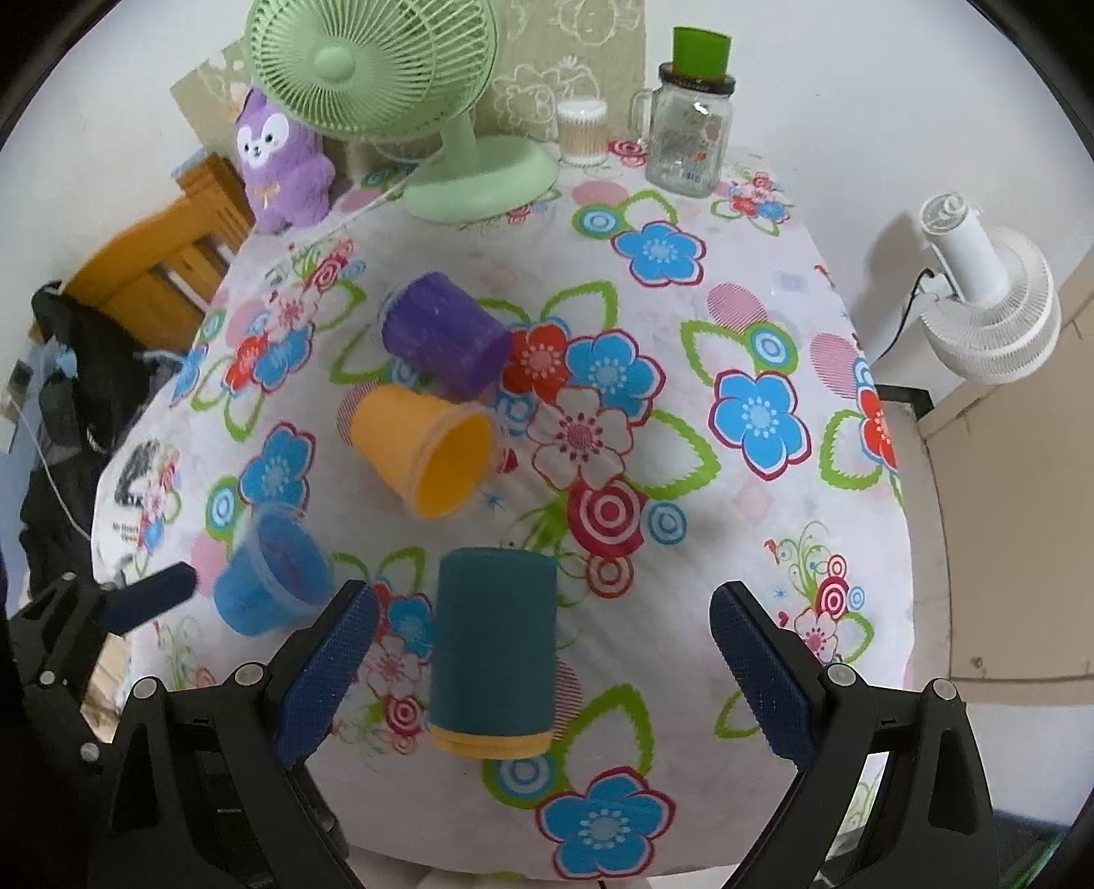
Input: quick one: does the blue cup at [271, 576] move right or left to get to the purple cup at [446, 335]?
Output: right
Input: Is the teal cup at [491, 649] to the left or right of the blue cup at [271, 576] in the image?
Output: right
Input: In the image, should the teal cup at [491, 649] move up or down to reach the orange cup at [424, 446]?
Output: up
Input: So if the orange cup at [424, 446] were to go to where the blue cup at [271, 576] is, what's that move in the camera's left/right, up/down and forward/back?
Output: 3.7 inches left, then 2.8 inches down, then 0.5 inches back
